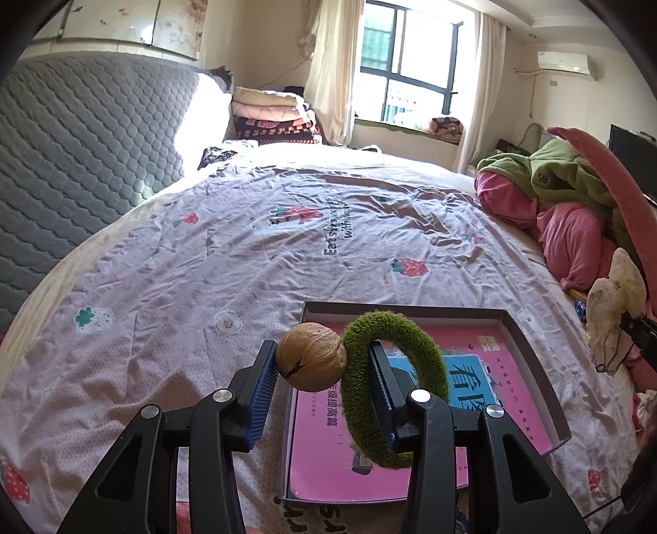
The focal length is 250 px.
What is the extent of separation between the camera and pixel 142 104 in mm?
531

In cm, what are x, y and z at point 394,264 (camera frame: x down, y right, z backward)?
(-3.0, 12.5, -44.2)

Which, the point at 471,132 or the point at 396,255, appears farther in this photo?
the point at 471,132

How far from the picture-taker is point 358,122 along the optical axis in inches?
90.88

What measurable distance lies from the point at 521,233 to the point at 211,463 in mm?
1001

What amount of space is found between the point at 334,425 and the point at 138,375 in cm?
21.1

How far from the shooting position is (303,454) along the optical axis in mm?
181

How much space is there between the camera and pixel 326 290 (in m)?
0.376

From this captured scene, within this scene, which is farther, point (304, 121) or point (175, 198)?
point (304, 121)

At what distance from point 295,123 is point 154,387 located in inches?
70.98

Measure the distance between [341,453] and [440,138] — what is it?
3.092 m

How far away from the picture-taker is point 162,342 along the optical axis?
0.804ft

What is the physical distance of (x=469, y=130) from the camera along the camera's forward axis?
6.937ft

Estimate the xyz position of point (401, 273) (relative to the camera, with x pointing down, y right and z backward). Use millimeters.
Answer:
(-14, 132, -424)

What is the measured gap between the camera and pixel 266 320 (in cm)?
30.9

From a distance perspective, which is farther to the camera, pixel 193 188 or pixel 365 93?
pixel 365 93

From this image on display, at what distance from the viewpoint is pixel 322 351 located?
104mm

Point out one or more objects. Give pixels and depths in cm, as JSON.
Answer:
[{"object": "box", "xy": [534, 362], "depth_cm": 23.5}]
